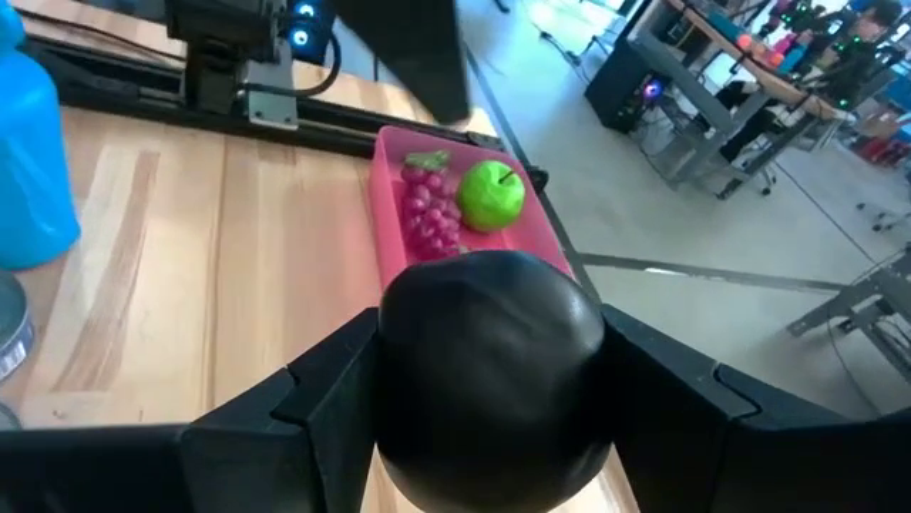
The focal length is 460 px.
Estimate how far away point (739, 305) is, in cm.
247.7
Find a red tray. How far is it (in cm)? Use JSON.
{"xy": [527, 235], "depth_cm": 54.3}
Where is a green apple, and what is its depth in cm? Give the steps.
Position in the image: (491, 187)
Opposite edges: (491, 161), (491, 231)
Span in pixels = 231 - 161 = 70 px
Physical span ≈ 8.1 cm
Depth = focal length · physical span / span in pixels = 460 · 8.1 / 70 = 53.2 cm
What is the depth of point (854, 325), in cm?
269.4
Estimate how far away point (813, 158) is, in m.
5.095
